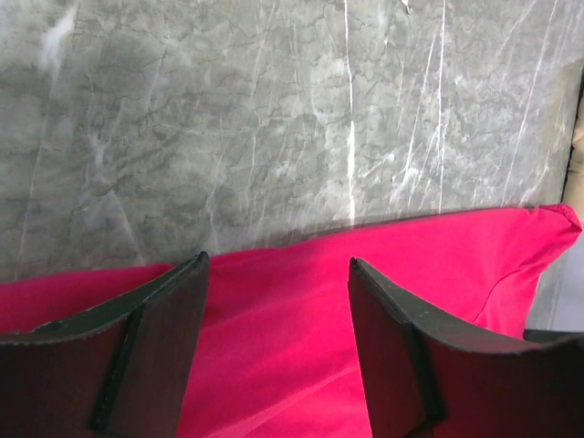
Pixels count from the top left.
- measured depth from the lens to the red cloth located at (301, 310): 19.7 centimeters.
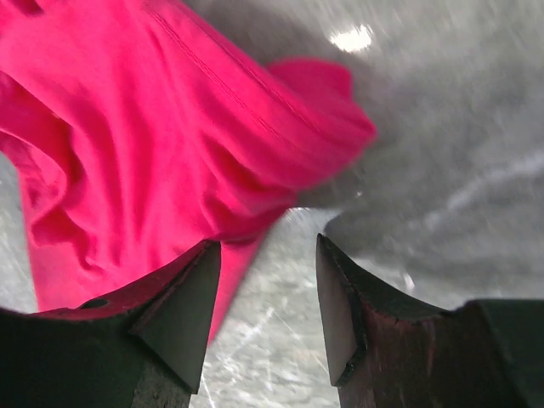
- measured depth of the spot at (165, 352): 7.9 centimeters.
